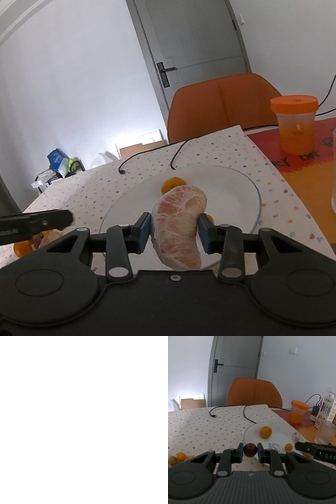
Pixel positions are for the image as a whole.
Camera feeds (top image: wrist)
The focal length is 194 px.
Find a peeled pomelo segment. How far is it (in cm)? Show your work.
Location: (178, 225)
Edge pixels: (151, 225), (196, 228)
Size in pixels = √((196 − 151)² + (228 − 225)²) = 45 px
Physical size ≈ 2.8 cm
Distance = focal length × physical size ÷ size in pixels = 194 × 2.8 ÷ 45 = 12.1 cm
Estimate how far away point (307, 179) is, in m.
0.255
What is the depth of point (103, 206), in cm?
35.7
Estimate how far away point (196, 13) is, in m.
1.245
